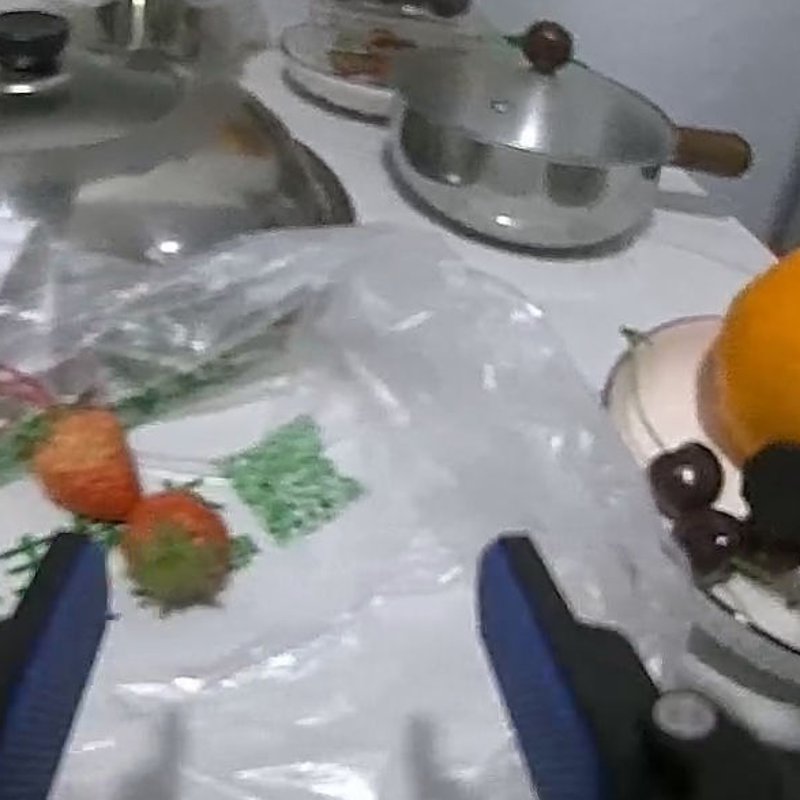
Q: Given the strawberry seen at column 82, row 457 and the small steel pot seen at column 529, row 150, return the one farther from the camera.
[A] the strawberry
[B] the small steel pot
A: B
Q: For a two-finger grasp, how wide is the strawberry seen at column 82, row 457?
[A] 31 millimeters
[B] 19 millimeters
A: A
